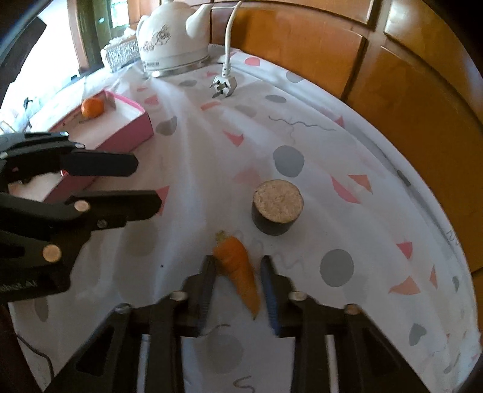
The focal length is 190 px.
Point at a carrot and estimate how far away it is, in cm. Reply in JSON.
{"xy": [238, 269], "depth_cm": 11.4}
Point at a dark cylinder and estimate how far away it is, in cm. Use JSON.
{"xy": [277, 209], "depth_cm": 12.3}
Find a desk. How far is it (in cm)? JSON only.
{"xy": [377, 242], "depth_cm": 12.1}
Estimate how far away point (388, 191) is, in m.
0.165
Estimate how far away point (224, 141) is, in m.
0.171
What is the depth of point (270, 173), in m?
0.163
